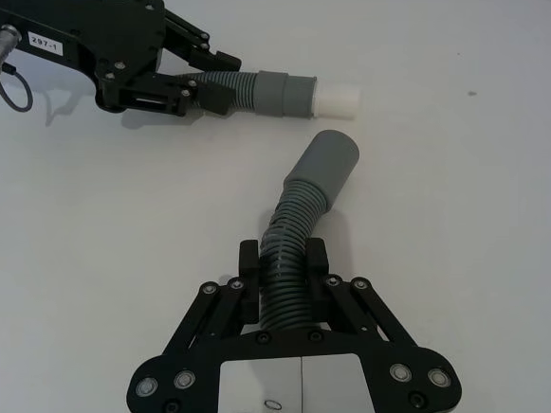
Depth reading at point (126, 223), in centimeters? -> 22.0
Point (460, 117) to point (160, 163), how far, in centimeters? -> 18.7
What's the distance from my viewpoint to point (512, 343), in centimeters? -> 15.8
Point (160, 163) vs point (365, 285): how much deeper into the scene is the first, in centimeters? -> 8.7
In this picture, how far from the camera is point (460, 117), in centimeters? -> 22.6
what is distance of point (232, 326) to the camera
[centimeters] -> 14.1
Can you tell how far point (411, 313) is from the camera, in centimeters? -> 16.9
